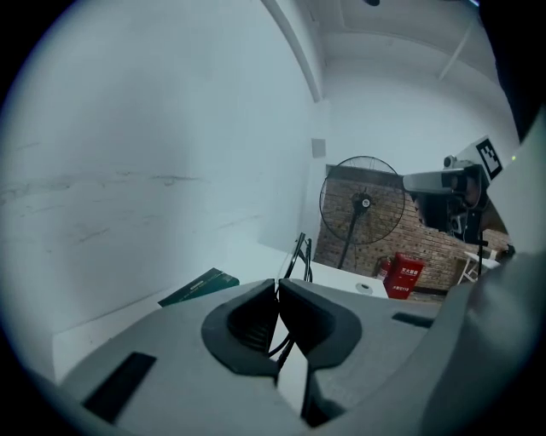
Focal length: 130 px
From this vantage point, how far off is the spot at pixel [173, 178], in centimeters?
25.8
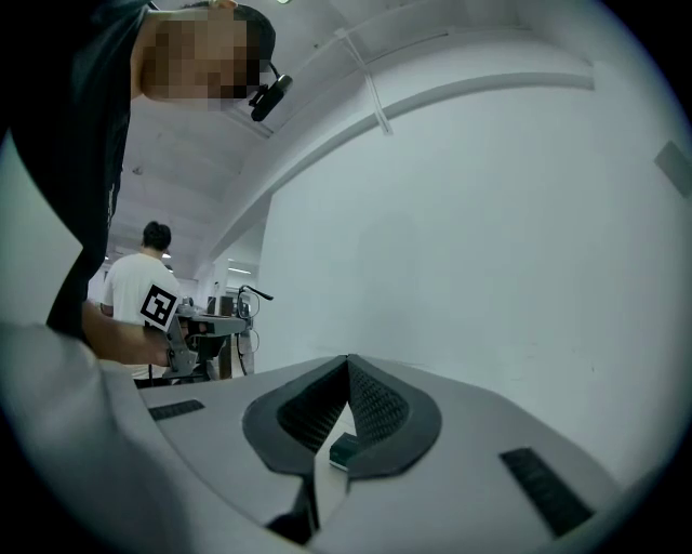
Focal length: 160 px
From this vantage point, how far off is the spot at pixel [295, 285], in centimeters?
82.0
